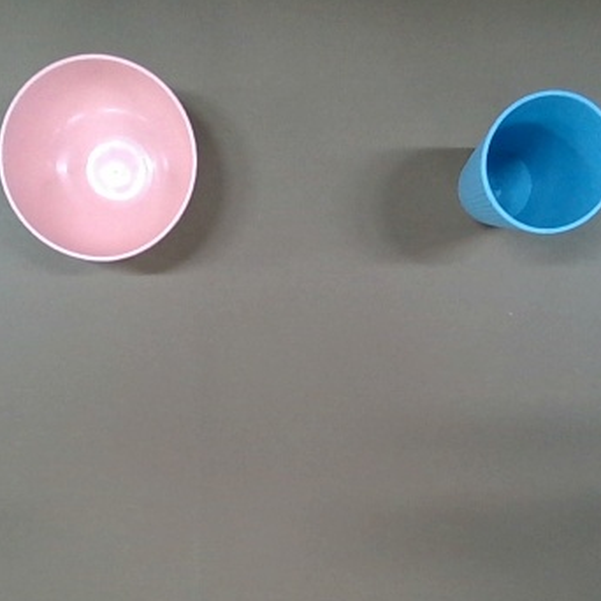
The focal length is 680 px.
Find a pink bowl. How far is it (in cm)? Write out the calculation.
Pixel: (97, 146)
Edges: (97, 55), (97, 259)
Size in the image = 259 - 55 = 204 px
True size: about 13.7 cm
Distance from the camera = focal length * true size / size in the image = 680 * 13.7 / 204 = 45.7 cm
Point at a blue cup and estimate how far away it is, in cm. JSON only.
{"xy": [542, 173], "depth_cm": 48.5}
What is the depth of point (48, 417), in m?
0.542
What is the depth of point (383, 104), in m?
0.502
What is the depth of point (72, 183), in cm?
50.7
